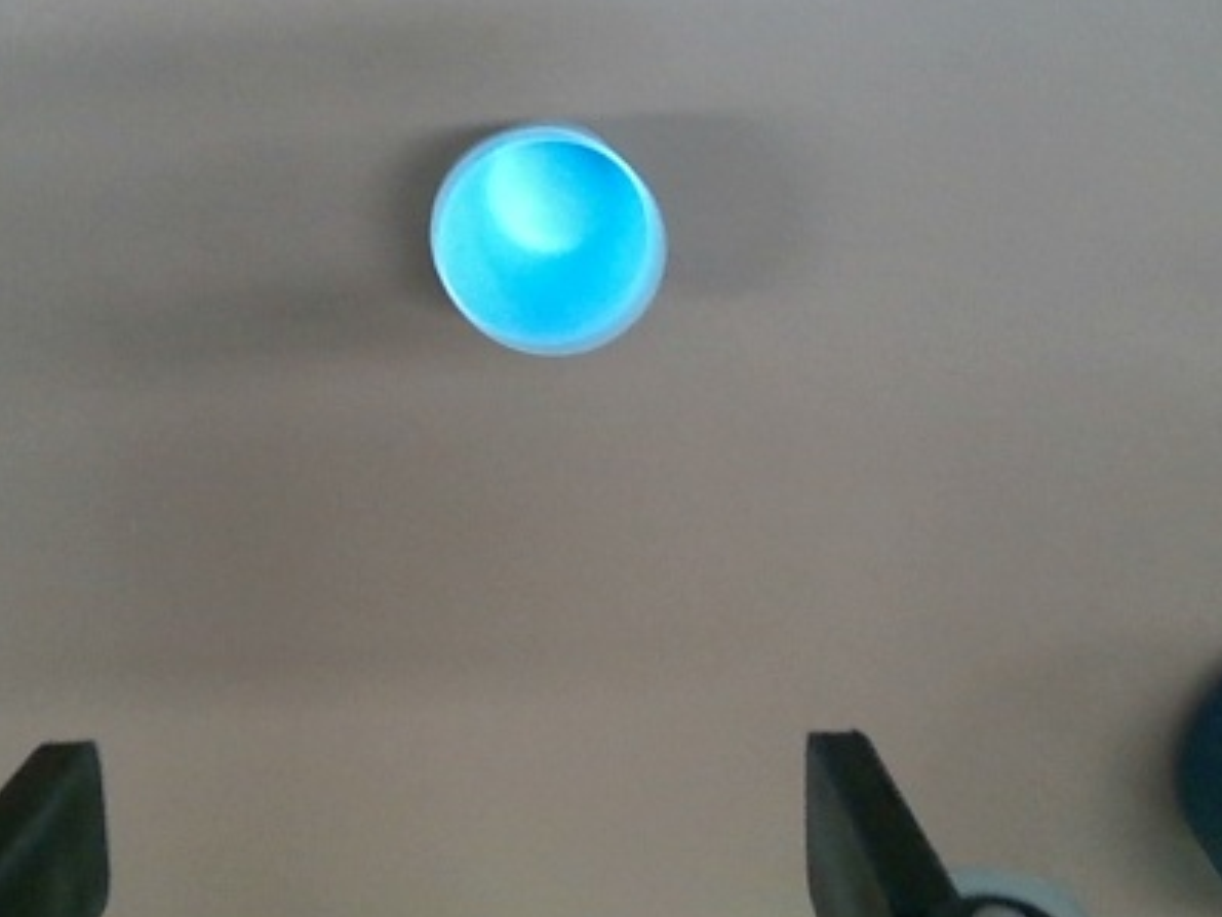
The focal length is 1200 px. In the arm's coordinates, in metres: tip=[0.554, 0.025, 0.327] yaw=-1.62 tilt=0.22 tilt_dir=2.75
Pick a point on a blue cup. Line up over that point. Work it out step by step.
Blue cup: at (549, 247)
Where the gripper would land: (563, 217)
Error right in the picture ≈ -0.005 m
Error up in the picture ≈ -0.011 m
Picture right, in the arm's axes = (cos(yaw), sin(yaw)) = (cos(-1.62), sin(-1.62)) = (-0.049, -0.999)
Picture up, in the arm's axes = (-sin(yaw), cos(yaw)) = (0.999, -0.049)
Move = error right × picture right + error up × picture up = -0.005 × (-0.049, -0.999) + (-0.011) × (0.999, -0.049) = (-0.011, 0.006) m
New position = tip + move = (0.554, 0.025) + (-0.011, 0.006) = (0.543, 0.031) m
Length of the move = √((-0.011)² + 0.006²) = 0.013 m
Lined up before moving (within 0.02 m)? 0.013 < 0.02, so yes
